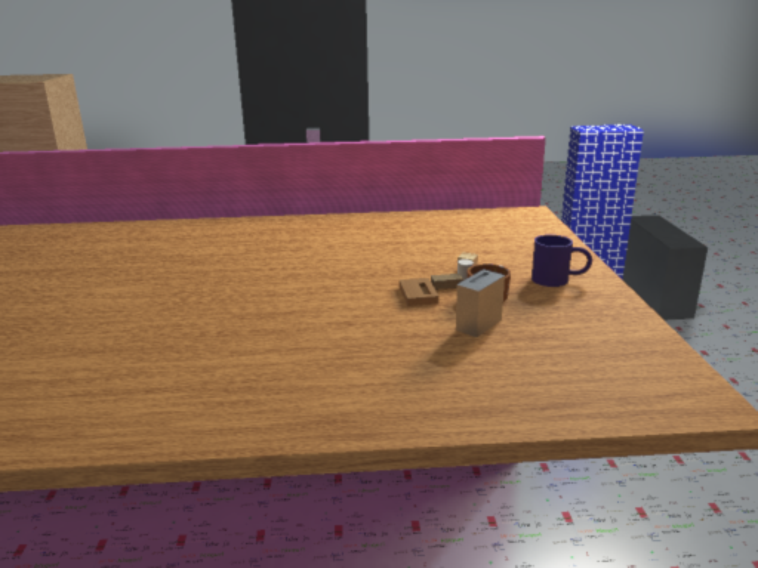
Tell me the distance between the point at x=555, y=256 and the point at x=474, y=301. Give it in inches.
10

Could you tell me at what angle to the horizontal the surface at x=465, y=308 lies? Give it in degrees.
90

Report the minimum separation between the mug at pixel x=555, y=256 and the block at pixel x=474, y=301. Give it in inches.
6

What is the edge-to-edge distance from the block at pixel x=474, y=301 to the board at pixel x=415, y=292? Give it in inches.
3

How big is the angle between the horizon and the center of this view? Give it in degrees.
23

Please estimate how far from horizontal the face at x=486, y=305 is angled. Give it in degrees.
90

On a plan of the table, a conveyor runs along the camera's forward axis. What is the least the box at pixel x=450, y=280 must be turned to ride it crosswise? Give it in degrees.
9

